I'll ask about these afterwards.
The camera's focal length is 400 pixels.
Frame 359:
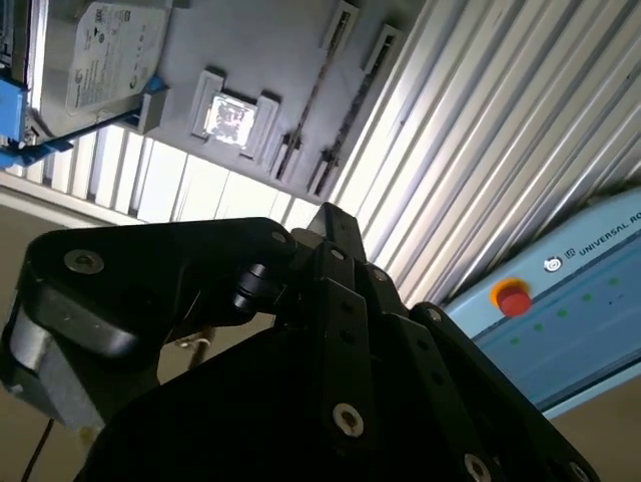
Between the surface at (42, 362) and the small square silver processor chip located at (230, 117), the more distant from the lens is the small square silver processor chip located at (230, 117).
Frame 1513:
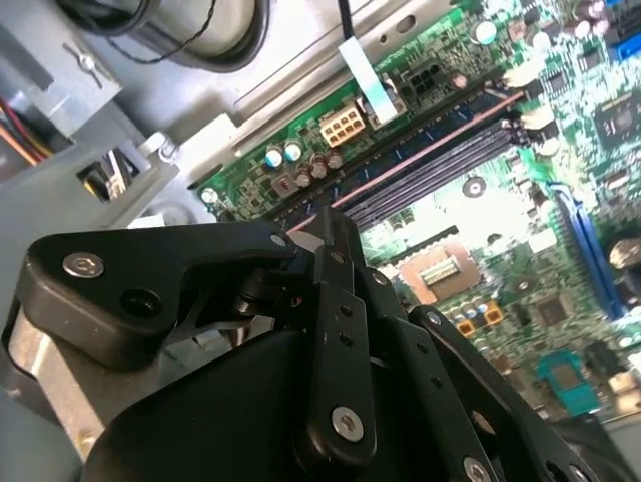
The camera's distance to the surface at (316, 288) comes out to 99 mm.
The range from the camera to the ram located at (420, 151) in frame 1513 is 162 mm.
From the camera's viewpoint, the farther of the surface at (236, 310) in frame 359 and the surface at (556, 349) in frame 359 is the surface at (556, 349) in frame 359.
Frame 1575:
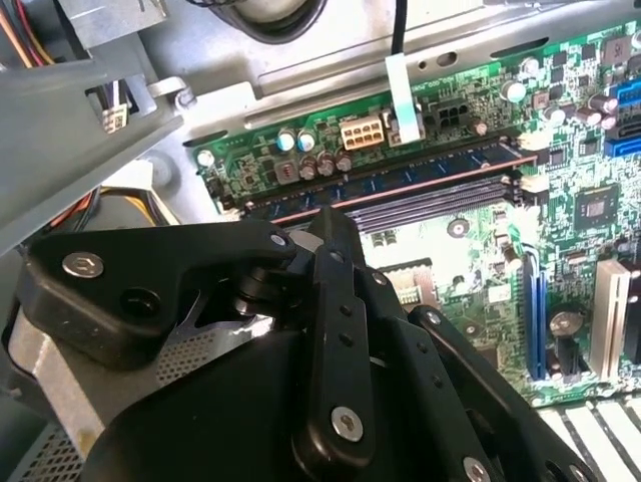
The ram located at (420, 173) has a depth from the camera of 177 mm.
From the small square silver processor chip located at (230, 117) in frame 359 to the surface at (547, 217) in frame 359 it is 315 mm.
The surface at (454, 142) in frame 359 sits 352 mm from the camera.
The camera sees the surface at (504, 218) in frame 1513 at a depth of 214 mm.
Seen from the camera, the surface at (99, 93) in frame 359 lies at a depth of 239 mm.
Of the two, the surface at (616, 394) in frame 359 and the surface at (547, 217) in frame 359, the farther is the surface at (616, 394) in frame 359.
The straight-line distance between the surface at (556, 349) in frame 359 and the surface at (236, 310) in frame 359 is 446 mm.
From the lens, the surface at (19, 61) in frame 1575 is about 163 mm away.
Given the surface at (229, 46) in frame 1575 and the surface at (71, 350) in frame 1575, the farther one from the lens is the surface at (229, 46) in frame 1575.
